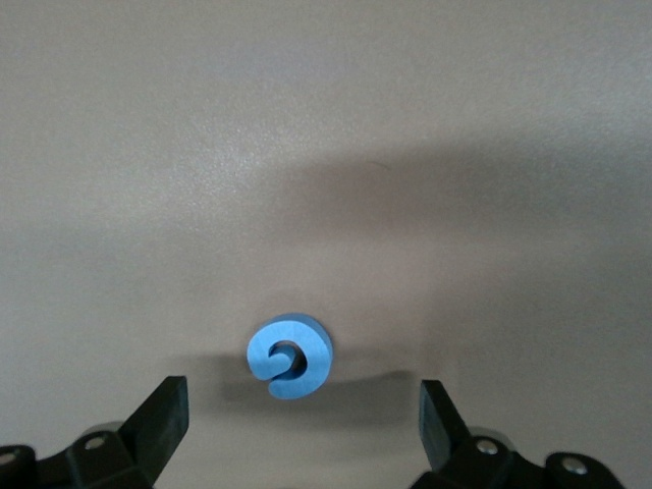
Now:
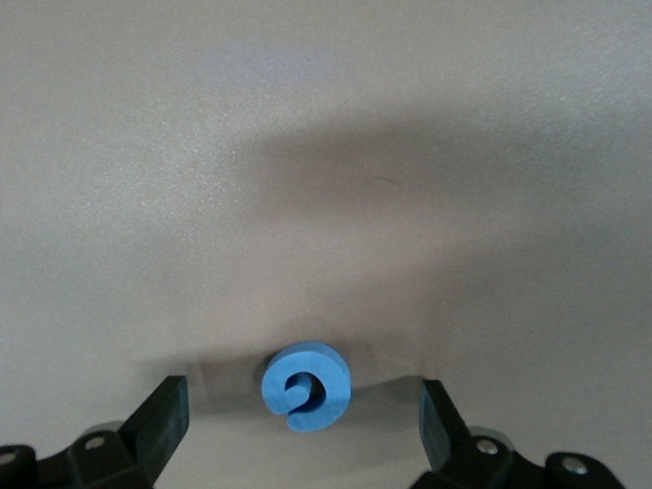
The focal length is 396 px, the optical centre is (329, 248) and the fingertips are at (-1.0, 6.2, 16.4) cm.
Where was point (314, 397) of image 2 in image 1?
[296, 368]
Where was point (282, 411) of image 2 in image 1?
[265, 376]
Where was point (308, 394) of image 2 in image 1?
[290, 362]
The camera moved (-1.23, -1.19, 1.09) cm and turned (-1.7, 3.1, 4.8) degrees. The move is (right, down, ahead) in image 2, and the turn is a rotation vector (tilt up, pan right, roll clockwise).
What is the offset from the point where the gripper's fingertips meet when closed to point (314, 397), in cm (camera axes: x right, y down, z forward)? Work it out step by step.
In image 1: (296, 368)
Lens distortion: small
With the camera's turn undone = (296, 368) rotated by (1.7, -3.1, -4.8) degrees = (284, 359)
Parallax in y = 359 - 397 = -38 px
Pixels from centre = 359 - 248 = 111 px
Depth = (focal length * move down - pixels from centre * move ahead) / parallax = (396 * (-1.19) - 111 * 1.09) / (-38) = (-471.24 - 120.99) / (-38) = -592.23 / (-38) = 15.6 cm
Right of the camera = (x - centre x) * depth / focal length = (314 - 329) * 15.6 / 396 = -0.6 cm
Down from the camera = (y - centre y) * depth / focal length = (397 - 248) * 15.6 / 396 = 5.9 cm
Offset = (right, down, depth) - fingertips = (-0.6, 5.9, 15.6) - (-1.0, 6.2, 16.4) = (0.4, -0.3, -0.8) cm
Would closing now pinch that exact spot? yes
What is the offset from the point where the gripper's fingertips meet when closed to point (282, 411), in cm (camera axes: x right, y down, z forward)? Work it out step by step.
In image 1: (265, 376)
Lens distortion: small
With the camera's turn undone = (265, 376) rotated by (1.7, -3.1, -4.8) degrees = (254, 370)
Parallax in y = 370 - 411 = -41 px
Pixels from centre = 370 - 248 = 122 px
Depth = (focal length * move down - pixels from centre * move ahead) / parallax = (396 * (-1.19) - 122 * 1.09) / (-41) = (-471.24 - 132.98) / (-41) = -604.22 / (-41) = 14.7 cm
Right of the camera = (x - centre x) * depth / focal length = (282 - 329) * 14.7 / 396 = -1.7 cm
Down from the camera = (y - centre y) * depth / focal length = (411 - 248) * 14.7 / 396 = 6.1 cm
Offset = (right, down, depth) - fingertips = (-1.7, 6.1, 14.7) - (-1.0, 6.2, 16.4) = (-0.7, -0.1, -1.7) cm
Would closing now pinch that exact spot? yes
